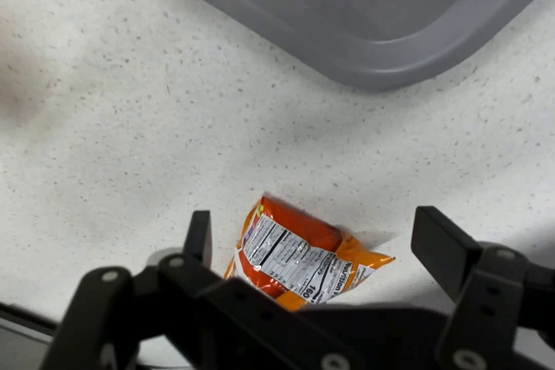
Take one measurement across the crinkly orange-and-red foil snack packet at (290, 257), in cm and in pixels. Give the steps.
True span ≈ 9.6 cm
Edges: (241, 235), (355, 286)
Apparent span = √((355 - 241)² + (286 - 235)²) = 125 px
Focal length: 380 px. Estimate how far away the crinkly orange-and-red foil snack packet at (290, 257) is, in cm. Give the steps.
Depth = focal length × true span / apparent span = 380 × 9.6 / 125 = 29.2 cm
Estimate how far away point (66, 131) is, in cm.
26.4
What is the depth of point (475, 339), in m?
0.074
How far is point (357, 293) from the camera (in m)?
0.374
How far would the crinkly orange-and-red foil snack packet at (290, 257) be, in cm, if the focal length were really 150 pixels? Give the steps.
Depth = focal length × true span / apparent span = 150 × 9.6 / 125 = 11.5 cm
